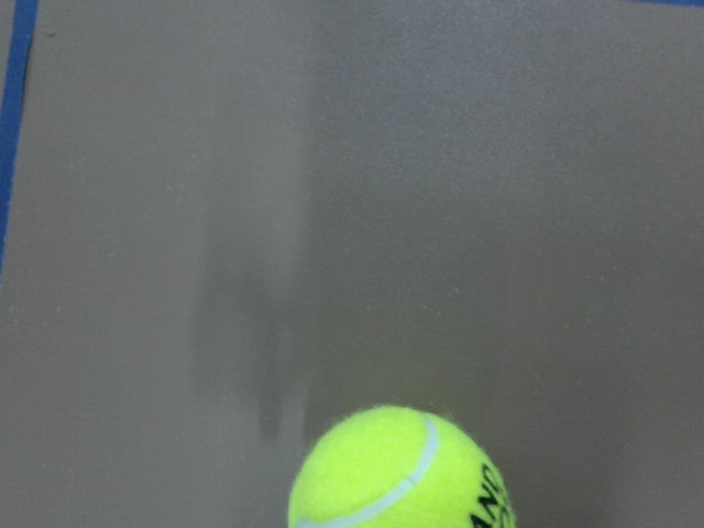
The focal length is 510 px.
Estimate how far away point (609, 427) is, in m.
0.188
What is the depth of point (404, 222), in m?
0.194
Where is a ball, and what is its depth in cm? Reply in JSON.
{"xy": [394, 466], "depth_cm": 14.7}
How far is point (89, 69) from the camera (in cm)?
20.6
